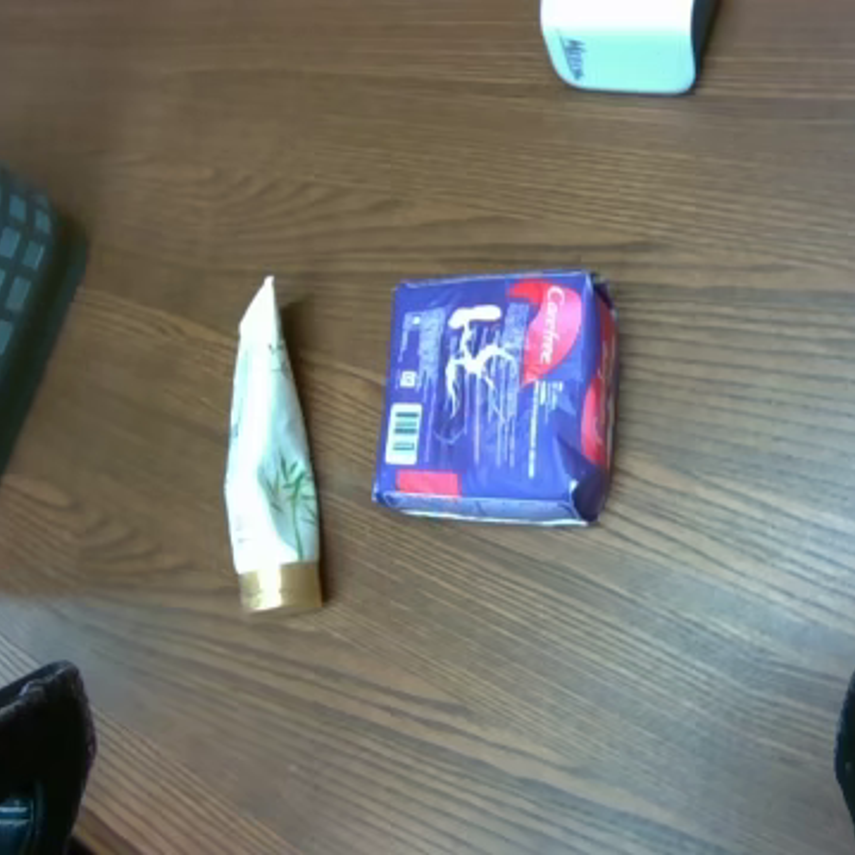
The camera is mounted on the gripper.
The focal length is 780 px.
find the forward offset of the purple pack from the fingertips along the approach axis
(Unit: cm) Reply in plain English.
About 30.7 cm.
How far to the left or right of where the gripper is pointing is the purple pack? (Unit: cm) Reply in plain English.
1.9 cm to the right.
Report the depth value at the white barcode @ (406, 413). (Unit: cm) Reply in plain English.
Around 42.4 cm.
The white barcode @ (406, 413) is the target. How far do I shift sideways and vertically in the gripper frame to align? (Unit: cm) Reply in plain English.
You'd move 3.2 cm to the left and 10.0 cm down.
